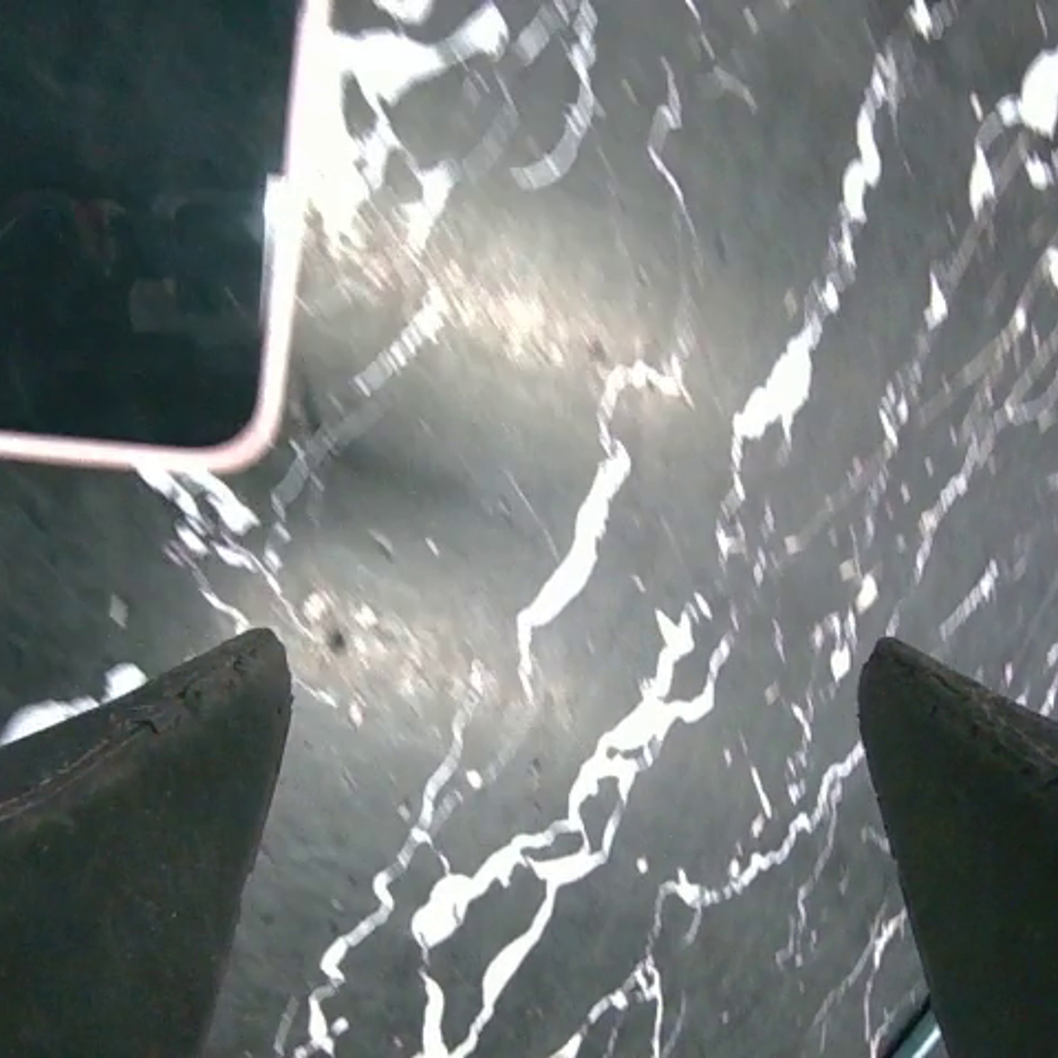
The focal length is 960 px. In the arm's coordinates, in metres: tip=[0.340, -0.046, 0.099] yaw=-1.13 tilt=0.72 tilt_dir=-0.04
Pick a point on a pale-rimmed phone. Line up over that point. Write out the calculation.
Pale-rimmed phone: pixel (62, 177)
Where the gripper would land: (443, 530)
Error right in the picture ≈ -0.070 m
Error up in the picture ≈ 0.074 m
Picture right, in the arm's axes = (cos(yaw), sin(yaw)) = (cos(-1.13), sin(-1.13)) = (0.427, -0.904)
Picture up, in the arm's axes = (-sin(yaw), cos(yaw)) = (0.904, 0.427)
Move = error right × picture right + error up × picture up = -0.070 × (0.427, -0.904) + 0.074 × (0.904, 0.427) = (0.037, 0.095) m
Goal = tip + move = (0.340, -0.046) + (0.037, 0.095) = (0.377, 0.049) m
Distance to move = √(0.037² + 0.095²) = 0.102 m
Lined up before moving (within 0.02 m)? 0.102 ≥ 0.02, so no
